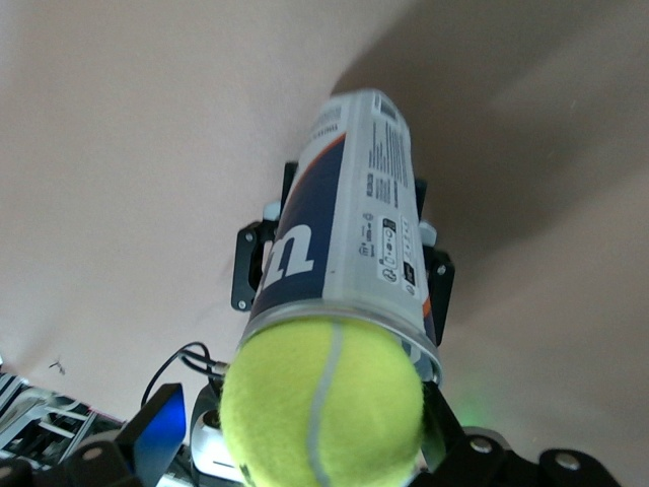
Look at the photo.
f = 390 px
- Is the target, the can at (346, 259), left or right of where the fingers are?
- The answer is right.
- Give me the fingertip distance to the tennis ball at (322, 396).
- 2.0in.
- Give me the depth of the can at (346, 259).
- Close to 6.0in.
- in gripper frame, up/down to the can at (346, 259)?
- 2.2in up.
